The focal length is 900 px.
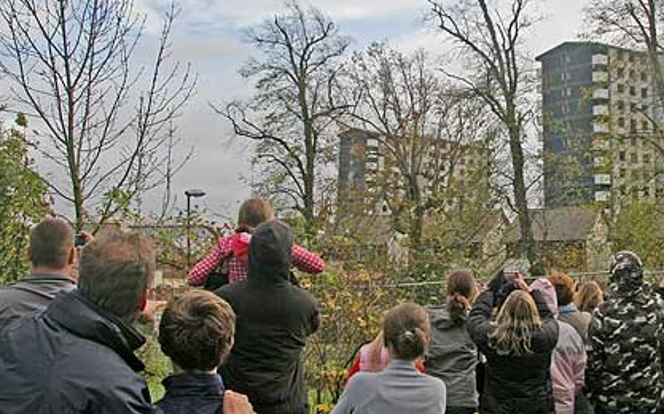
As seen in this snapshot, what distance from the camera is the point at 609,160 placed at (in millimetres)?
26937

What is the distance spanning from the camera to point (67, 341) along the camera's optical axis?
2.76m

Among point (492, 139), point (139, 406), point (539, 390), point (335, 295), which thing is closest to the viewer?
point (139, 406)

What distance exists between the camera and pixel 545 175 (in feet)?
102

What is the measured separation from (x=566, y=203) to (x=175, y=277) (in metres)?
23.0

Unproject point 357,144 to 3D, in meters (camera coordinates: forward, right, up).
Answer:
(34.81, 0.99, 2.43)

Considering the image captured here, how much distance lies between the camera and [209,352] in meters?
3.42

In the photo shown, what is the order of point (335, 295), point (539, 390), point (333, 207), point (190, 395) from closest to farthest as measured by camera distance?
1. point (190, 395)
2. point (539, 390)
3. point (335, 295)
4. point (333, 207)

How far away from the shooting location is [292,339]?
504 centimetres

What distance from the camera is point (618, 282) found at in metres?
6.49

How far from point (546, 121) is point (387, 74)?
28.1 ft

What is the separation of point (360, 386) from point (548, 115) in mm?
28198

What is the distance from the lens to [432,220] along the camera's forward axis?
27477 millimetres

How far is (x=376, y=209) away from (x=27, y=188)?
15358 millimetres

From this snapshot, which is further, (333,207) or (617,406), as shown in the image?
(333,207)

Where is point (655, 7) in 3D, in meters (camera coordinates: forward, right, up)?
(28.59, 10.36, 6.41)

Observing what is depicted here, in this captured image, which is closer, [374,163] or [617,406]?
[617,406]

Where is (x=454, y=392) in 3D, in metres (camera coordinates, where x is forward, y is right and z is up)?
(6.74, 0.92, -1.39)

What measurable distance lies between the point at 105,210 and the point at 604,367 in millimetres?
4354

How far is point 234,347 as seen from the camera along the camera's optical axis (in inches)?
195

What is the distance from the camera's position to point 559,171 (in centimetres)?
3045

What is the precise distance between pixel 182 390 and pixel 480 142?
101ft

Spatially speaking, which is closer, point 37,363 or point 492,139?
point 37,363
